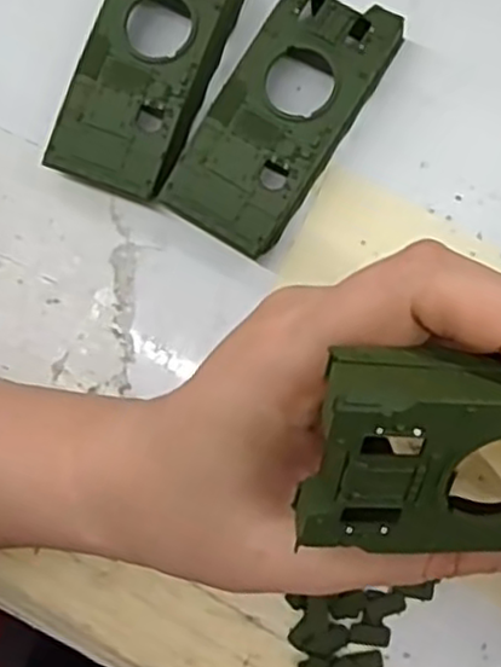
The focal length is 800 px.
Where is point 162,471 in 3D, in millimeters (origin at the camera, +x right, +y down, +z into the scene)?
(-21, 33, 197)

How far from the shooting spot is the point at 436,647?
0.899 ft

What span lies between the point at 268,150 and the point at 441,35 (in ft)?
0.283

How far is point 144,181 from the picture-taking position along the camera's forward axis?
0.308 metres

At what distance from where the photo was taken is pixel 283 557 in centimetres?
19.2

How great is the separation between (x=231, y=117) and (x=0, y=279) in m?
0.110

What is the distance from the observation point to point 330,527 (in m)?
0.168

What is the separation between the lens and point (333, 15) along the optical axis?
299 mm

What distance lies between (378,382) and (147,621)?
0.584ft

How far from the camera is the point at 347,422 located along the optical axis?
0.496 feet

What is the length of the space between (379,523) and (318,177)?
171 millimetres

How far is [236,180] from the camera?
0.299 m

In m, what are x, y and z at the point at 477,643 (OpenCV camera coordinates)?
(0.079, 0.108, 0.272)

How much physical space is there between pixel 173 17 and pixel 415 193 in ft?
0.413

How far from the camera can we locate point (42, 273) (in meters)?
0.322

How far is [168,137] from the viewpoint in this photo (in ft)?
1.008

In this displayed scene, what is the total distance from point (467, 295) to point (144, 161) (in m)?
0.186

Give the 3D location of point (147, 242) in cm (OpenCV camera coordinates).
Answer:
(-3.9, -3.5, 31.7)
